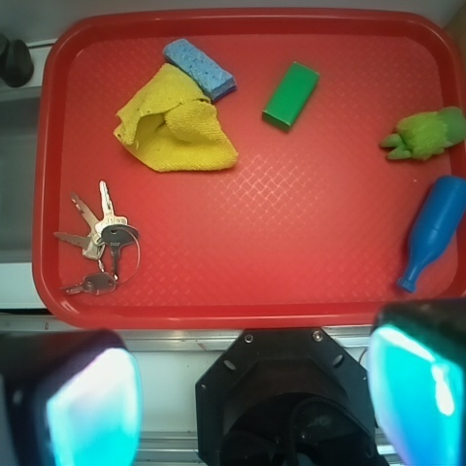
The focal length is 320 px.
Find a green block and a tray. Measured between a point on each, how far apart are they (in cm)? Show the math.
Green block: at (290, 93), depth ≈ 29.3 cm
Tray: at (282, 234), depth ≈ 29.5 cm
Gap in the image plane ≈ 13.1 cm
Depth gap = 29.5 − 29.3 = 0.2 cm
Total distance = √(gap in the image plane² + depth gap²) = √(13.1² + 0.2²) = 13.1 cm
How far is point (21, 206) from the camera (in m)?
0.300
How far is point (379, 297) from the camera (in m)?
0.292
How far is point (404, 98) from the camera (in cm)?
30.8
